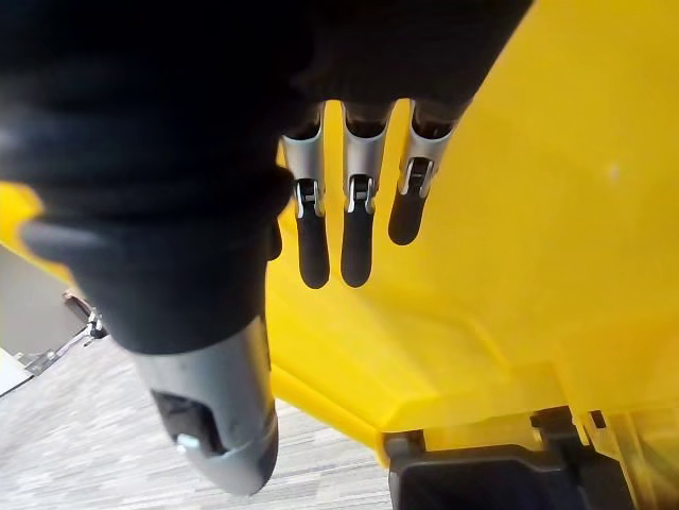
> Compare the depth of the spot at (310,148) and the spot at (362,309). Which is farther?
spot at (362,309)
> please estimate depth for the spot at (225,423)
Report lengths in cm.
6.6
> From where this photo was taken, how far away is the spot at (365,82) in cm?
6.4
> i need the depth for the spot at (663,473)
Report lengths in cm.
14.3
> the depth at the spot at (416,339) in cm?
20.3
